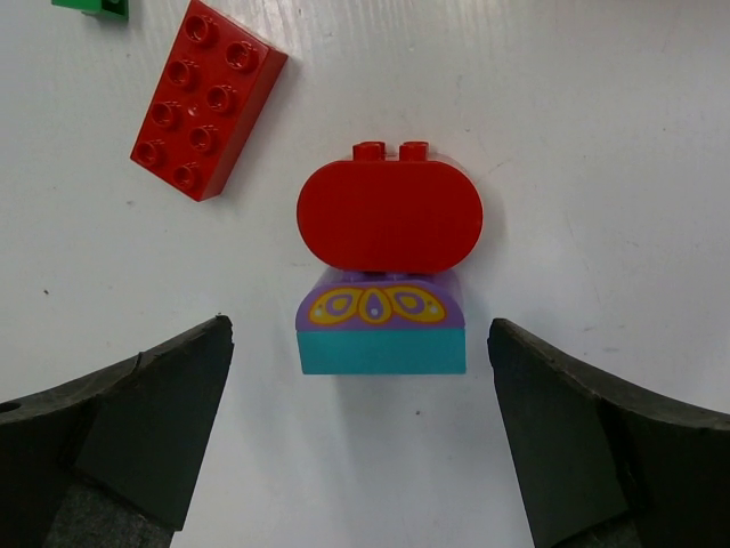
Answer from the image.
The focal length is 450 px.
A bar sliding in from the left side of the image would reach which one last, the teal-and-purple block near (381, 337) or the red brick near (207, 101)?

the teal-and-purple block

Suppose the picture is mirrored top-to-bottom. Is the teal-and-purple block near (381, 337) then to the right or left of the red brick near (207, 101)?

right

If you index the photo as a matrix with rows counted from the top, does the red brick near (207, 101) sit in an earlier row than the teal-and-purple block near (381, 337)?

yes

